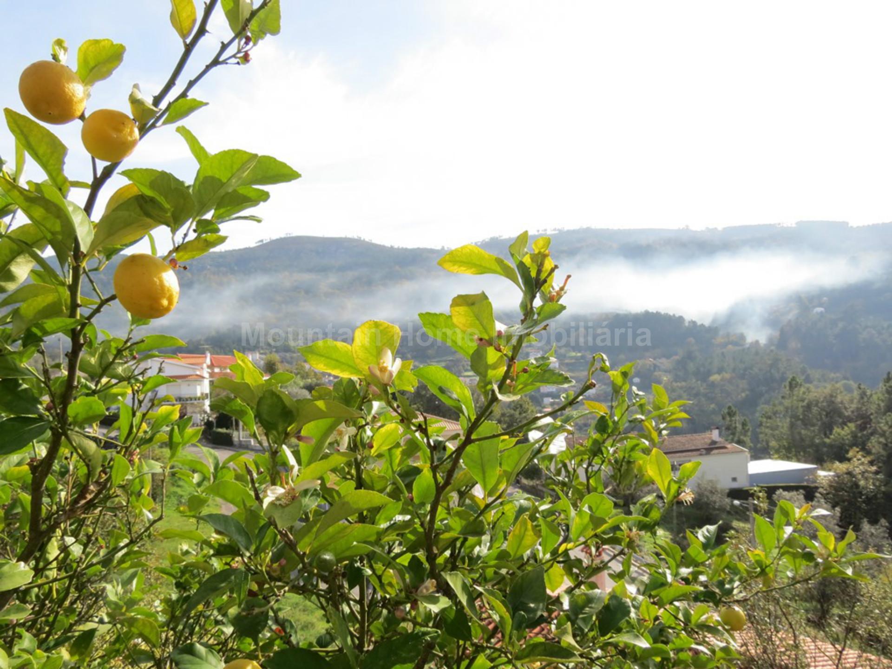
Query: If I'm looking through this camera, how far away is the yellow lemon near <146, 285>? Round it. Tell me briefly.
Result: Maybe 26 in.
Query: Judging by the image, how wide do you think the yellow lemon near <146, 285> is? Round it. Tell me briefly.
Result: Approximately 3 in.
